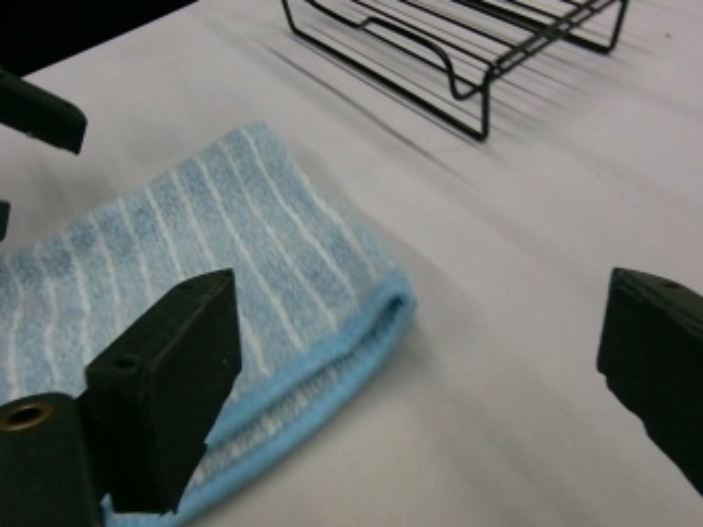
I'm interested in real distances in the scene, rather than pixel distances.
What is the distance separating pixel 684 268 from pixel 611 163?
0.07 metres

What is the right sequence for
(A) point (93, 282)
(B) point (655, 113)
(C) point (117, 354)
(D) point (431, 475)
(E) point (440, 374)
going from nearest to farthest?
(C) point (117, 354) < (D) point (431, 475) < (E) point (440, 374) < (A) point (93, 282) < (B) point (655, 113)

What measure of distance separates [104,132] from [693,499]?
36.4 cm

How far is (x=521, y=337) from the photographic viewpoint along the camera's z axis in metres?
0.18

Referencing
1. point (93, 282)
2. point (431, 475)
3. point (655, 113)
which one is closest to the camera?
point (431, 475)

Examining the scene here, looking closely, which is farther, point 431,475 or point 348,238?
point 348,238

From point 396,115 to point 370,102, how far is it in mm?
23

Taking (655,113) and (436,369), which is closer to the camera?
(436,369)

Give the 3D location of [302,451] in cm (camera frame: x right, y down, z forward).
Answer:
(-1.7, 6.6, 17.0)

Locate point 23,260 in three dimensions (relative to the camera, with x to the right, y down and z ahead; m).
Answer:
(-0.147, -0.001, 0.221)

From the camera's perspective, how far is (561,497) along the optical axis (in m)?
0.14

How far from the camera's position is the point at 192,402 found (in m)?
0.08

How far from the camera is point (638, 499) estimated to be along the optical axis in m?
0.14

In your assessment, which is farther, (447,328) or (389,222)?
(389,222)

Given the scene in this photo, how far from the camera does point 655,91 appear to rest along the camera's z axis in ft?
0.81

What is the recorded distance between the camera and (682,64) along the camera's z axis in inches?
10.11

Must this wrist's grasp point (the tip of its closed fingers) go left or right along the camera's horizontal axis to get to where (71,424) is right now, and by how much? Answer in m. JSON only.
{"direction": "left", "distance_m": 0.050}

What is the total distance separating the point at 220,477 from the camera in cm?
15.9

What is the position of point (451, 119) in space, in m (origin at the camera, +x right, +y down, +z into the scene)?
(0.056, -0.080, 0.262)

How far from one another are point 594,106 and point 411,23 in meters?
0.15

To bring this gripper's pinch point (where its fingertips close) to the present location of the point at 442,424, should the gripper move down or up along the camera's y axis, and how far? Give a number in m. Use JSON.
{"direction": "down", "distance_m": 0.050}

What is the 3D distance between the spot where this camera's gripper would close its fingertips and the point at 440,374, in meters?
0.08

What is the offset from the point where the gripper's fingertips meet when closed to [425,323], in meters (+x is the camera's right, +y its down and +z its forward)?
(0.015, 0.018, 0.079)

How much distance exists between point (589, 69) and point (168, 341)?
0.29 meters

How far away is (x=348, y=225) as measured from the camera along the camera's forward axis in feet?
0.64

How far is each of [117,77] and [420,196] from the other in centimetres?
27.5

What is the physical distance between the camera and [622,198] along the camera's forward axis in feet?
0.69
